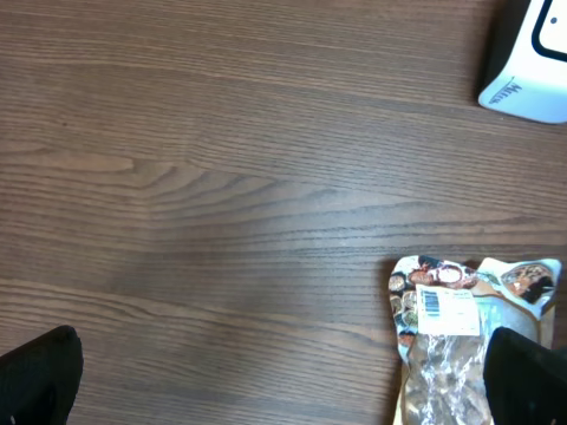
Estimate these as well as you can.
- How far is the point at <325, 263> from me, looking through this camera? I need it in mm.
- 347mm
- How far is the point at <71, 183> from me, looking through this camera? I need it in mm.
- 348mm
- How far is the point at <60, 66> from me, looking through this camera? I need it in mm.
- 358mm
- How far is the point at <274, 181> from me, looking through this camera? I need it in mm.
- 353mm
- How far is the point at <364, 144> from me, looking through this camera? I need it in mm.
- 358mm
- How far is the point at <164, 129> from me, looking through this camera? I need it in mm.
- 355mm
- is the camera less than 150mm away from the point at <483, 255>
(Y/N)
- N
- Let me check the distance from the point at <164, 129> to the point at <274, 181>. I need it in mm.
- 113mm
